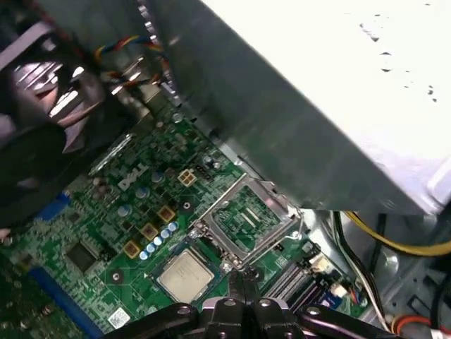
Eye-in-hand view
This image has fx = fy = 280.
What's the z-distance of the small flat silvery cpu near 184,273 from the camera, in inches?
8.2
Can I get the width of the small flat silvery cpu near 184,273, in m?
0.034
